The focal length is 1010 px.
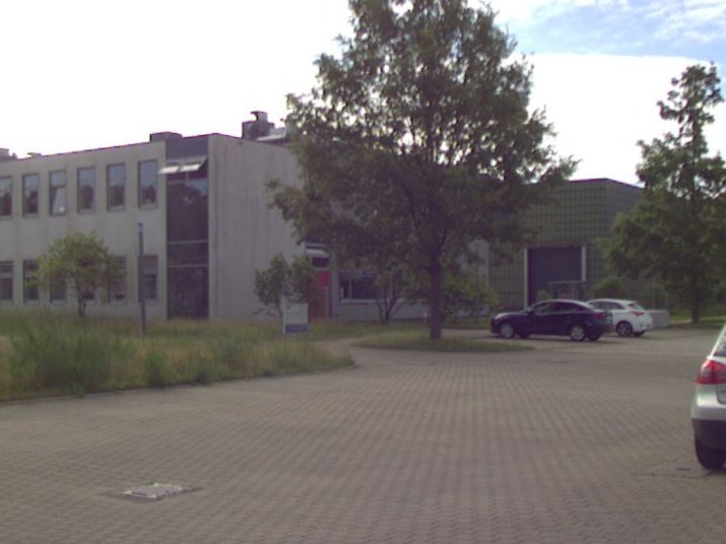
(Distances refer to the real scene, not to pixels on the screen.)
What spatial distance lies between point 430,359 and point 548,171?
7.71 meters

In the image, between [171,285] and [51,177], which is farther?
[51,177]

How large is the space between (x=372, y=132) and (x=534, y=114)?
4.78 m

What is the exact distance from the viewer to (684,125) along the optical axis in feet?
181

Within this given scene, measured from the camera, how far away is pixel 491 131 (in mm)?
32950

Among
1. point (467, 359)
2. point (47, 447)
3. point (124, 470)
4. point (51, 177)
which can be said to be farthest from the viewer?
point (51, 177)

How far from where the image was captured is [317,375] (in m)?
20.7

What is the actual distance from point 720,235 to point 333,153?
95.4ft

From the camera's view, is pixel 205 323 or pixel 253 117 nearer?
pixel 205 323

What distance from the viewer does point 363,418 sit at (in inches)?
534

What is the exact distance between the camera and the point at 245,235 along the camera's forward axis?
42.3 m

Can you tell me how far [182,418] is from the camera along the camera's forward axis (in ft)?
44.3

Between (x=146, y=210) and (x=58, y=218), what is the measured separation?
5.66m

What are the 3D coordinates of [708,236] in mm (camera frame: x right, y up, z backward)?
(18931, 1850, -56967)

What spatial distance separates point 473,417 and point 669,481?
501 centimetres

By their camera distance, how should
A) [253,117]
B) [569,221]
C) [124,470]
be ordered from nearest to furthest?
[124,470]
[253,117]
[569,221]

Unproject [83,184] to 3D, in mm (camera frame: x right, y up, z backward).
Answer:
(-12559, 3846, -45049)

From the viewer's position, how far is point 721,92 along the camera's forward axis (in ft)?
182

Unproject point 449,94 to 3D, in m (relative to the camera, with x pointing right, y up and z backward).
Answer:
(2.36, 4.78, -28.45)

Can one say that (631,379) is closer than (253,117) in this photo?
Yes

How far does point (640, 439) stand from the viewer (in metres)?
11.7

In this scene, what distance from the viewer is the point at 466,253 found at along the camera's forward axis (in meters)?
31.5

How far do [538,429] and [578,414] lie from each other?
1.51m
